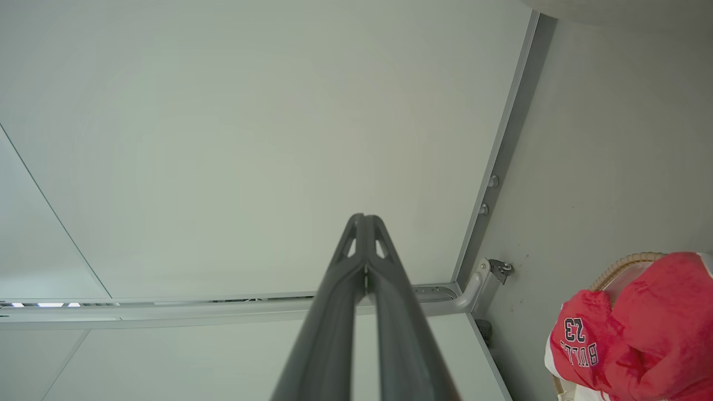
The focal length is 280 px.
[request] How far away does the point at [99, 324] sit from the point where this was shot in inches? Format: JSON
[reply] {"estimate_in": 28.3}
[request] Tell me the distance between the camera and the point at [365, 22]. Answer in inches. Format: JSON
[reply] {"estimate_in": 20.9}
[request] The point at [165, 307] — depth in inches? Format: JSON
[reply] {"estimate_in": 31.2}
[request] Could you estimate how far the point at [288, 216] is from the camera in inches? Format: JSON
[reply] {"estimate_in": 29.5}
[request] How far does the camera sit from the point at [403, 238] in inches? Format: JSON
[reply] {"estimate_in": 32.9}
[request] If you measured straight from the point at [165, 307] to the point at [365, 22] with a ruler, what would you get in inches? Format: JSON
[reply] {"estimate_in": 36.5}
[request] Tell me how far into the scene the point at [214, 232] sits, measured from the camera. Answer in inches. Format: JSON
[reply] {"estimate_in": 29.0}
